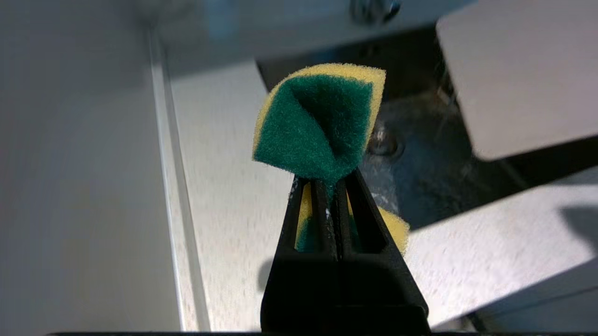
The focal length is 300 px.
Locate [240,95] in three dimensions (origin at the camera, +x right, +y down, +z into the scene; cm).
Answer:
(-9.1, -12.0, 47.8)

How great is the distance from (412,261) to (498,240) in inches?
4.25

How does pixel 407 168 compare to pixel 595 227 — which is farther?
pixel 407 168

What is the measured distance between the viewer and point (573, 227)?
0.364 metres

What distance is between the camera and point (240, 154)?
41.8cm

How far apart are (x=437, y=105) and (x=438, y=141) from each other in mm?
123

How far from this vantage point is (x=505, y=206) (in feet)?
1.237

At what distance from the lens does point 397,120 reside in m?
0.769

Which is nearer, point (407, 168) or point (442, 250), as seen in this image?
point (442, 250)

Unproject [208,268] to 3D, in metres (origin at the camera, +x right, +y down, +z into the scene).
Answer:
(-0.101, 0.108, 0.339)

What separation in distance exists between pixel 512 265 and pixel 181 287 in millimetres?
358

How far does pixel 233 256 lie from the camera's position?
1.133ft

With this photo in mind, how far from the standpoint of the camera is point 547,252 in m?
0.347

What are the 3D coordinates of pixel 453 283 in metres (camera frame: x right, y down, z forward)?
(0.169, 0.122, 0.328)

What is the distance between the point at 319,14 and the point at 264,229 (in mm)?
466

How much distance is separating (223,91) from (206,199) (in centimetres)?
19.2

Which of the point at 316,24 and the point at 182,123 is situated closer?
the point at 182,123

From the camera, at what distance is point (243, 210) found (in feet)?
1.228

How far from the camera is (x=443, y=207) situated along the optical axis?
0.616m

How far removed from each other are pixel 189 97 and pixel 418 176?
494 millimetres

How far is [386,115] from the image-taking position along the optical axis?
2.551ft
